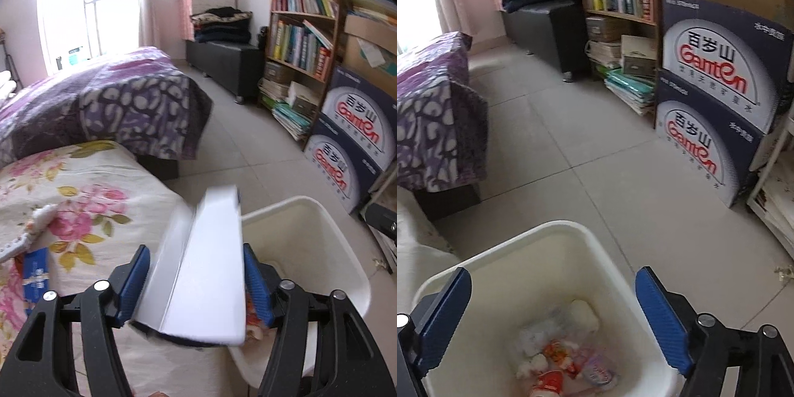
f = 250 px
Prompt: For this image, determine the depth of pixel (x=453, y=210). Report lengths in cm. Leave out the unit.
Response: 61.2

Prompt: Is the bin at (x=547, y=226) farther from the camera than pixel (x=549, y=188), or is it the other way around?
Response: pixel (x=549, y=188)

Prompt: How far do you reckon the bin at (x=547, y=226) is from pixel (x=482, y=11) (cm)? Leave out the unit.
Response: 240.4

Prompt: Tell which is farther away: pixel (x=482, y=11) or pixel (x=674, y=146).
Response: pixel (x=482, y=11)

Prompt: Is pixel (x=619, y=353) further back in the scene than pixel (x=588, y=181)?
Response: no

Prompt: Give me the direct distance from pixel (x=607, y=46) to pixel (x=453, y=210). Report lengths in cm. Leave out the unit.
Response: 82.1

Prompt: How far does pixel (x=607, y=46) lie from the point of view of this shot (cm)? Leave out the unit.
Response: 84.4

